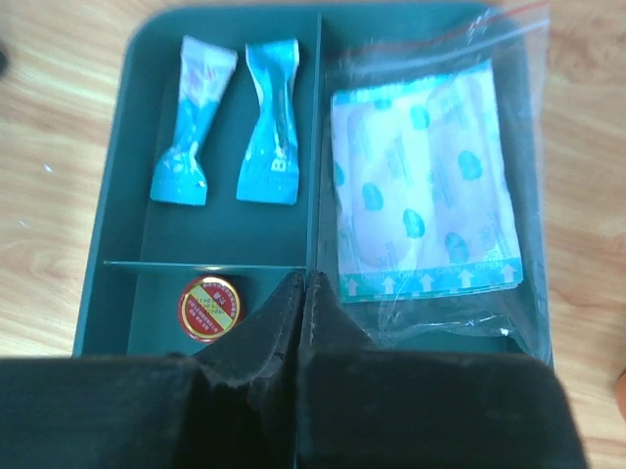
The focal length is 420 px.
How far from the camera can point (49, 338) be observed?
27.0cm

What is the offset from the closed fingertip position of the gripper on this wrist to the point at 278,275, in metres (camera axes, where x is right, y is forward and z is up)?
(-0.009, 0.008, 0.002)

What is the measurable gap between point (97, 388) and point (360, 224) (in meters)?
0.144

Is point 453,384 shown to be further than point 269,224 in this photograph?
No

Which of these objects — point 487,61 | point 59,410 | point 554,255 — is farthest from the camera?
point 554,255

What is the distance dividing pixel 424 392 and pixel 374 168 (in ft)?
0.479

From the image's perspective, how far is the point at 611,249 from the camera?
0.698 feet

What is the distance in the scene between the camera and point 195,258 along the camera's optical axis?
0.561 feet

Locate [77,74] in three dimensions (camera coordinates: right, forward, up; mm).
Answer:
(-116, 206, 79)

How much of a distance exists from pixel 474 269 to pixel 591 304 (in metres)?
0.109

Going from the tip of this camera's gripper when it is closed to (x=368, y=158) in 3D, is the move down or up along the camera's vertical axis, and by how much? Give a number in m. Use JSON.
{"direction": "up", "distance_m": 0.048}

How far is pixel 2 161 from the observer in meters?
0.227

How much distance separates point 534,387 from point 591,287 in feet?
0.759

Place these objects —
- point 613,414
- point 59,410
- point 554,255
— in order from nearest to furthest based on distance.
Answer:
point 59,410 → point 554,255 → point 613,414

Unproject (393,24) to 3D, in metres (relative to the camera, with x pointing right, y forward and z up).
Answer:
(0.033, 0.169, 0.086)

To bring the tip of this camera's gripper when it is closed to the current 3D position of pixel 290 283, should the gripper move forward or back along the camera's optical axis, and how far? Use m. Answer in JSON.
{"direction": "back", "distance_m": 0.021}

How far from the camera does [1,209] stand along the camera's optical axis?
23.8cm

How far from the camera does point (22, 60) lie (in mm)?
206

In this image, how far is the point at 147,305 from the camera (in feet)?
0.557

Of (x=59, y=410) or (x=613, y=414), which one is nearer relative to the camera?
(x=59, y=410)

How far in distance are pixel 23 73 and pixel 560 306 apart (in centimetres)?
30.5

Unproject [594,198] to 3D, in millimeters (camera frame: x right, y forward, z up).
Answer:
(139, 204, 18)

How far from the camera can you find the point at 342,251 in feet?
0.562

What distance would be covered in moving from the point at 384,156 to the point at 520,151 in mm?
65

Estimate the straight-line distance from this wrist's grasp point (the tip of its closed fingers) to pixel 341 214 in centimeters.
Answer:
3.8

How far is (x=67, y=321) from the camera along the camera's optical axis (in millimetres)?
263

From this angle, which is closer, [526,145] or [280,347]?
[280,347]
